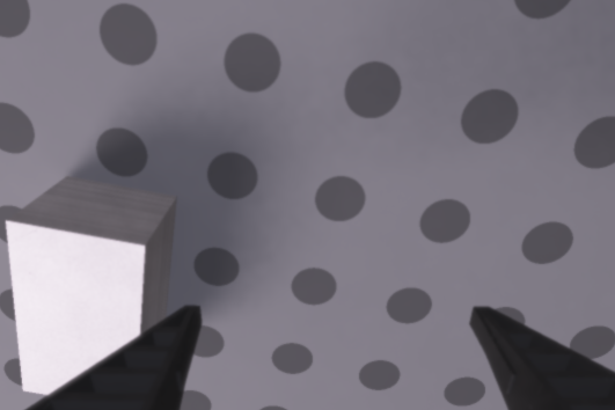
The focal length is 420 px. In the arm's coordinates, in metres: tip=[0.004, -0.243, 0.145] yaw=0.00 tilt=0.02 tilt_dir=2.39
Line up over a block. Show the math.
Block: pixel (87, 275)
Spot straight below the gripper: (325, 225)
Gap right in the image: about -0.069 m
Gap up in the image: about 0.001 m
Image right, in the arm's axes = (cos(yaw), sin(yaw)) = (cos(0.00), sin(0.00)) = (1.000, 0.000)
Image up, in the arm's axes = (-sin(yaw), cos(yaw)) = (0.000, 1.000)
Move = gap right * image right + gap up * image up = -0.069 * (1.000, 0.000) + 0.001 * (0.000, 1.000) = (-0.069, 0.001) m
Target = tip + move = (0.004, -0.243) + (-0.069, 0.001) = (-0.065, -0.242) m
Length of the move = sqrt((-0.069)^2 + 0.001^2) = 0.069 m
Lined up already (within 0.02 m)? 0.069 >= 0.02, so no
